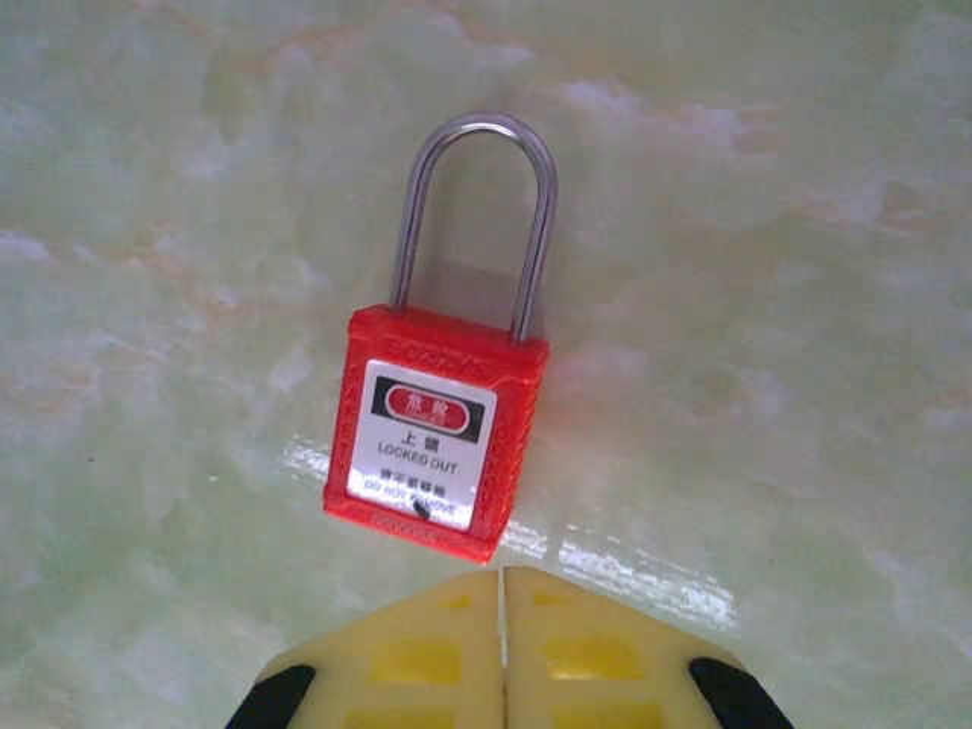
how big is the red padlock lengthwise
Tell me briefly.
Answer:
At its longest, the red padlock measures roughly 9.0 centimeters.
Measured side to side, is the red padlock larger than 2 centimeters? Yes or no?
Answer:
Yes
